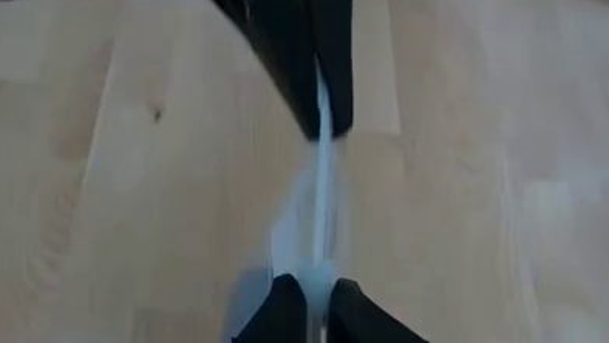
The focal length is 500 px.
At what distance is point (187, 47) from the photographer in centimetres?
37.5

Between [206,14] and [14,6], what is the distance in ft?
0.453

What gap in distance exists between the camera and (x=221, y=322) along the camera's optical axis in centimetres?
27.9

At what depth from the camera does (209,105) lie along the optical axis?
1.158 feet

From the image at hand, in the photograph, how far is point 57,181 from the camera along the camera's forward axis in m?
0.296

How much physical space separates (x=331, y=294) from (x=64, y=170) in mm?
257

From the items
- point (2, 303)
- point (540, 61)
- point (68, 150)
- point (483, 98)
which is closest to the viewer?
point (2, 303)

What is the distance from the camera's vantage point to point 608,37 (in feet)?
1.692

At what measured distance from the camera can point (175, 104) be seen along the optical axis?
34.6 centimetres

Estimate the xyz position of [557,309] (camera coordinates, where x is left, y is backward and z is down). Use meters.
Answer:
(-0.169, -0.343, 0.094)

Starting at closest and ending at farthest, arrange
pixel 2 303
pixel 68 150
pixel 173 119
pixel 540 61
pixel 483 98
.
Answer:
pixel 2 303 < pixel 68 150 < pixel 173 119 < pixel 483 98 < pixel 540 61

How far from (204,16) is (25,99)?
0.148m

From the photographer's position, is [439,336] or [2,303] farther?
[439,336]

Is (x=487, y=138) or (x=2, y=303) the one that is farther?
(x=487, y=138)

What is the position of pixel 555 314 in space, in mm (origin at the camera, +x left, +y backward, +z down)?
(-167, -341, 96)

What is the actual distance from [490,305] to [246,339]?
296 mm

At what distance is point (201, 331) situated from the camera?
0.273 metres

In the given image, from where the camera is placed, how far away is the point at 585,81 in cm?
47.3

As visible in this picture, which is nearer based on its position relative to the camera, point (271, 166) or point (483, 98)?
point (271, 166)

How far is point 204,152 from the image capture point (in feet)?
1.093

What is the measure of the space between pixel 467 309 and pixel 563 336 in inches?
2.71

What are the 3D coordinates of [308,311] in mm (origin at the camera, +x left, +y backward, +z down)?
(-1, -92, 26)

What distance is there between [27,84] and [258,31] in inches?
10.43
